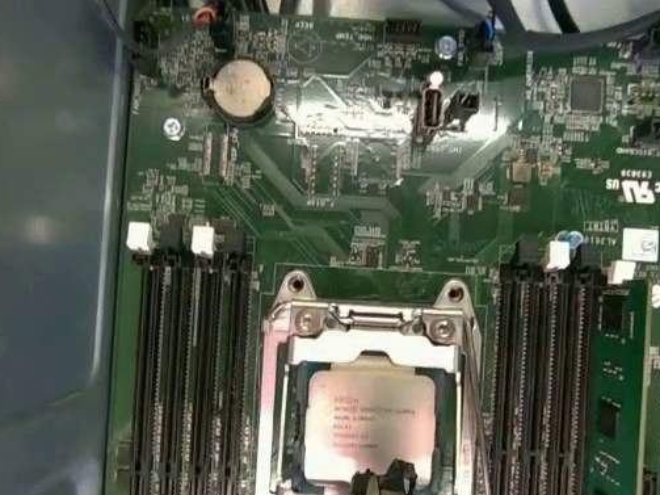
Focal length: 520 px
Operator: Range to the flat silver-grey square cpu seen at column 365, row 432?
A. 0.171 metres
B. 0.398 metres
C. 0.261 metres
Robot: A
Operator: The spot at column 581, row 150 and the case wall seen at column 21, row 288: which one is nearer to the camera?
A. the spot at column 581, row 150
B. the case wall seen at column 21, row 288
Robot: B
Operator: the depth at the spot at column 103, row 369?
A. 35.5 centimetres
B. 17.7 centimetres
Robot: B
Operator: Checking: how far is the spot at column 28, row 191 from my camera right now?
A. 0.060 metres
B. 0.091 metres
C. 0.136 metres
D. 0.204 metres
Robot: C
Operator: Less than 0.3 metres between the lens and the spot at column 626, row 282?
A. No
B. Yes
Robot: B
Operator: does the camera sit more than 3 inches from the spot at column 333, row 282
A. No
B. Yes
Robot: B
